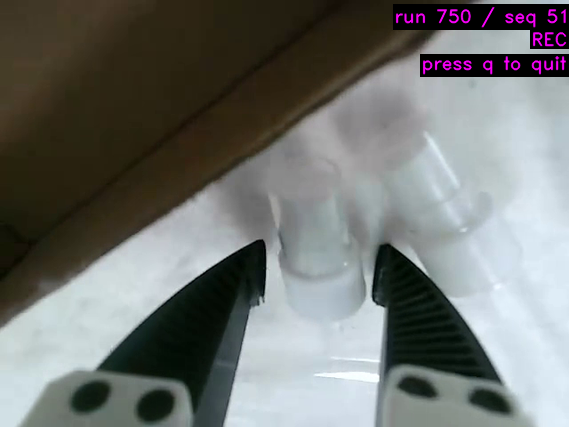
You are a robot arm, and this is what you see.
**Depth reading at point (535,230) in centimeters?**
Approximately 11.0 cm.

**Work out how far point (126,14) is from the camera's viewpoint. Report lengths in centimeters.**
Approximately 9.4 cm.

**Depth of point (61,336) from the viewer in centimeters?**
Approximately 15.6 cm.

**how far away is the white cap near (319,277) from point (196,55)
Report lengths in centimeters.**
Approximately 6.4 cm.

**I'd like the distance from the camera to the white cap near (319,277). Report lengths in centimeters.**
Approximately 10.8 cm.

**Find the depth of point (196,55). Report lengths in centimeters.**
Approximately 9.7 cm.

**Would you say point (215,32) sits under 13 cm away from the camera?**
Yep.

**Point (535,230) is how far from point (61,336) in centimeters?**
Approximately 16.8 cm.

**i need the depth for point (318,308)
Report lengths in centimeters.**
Approximately 11.3 cm.

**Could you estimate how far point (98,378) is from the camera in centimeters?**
Approximately 7.8 cm.

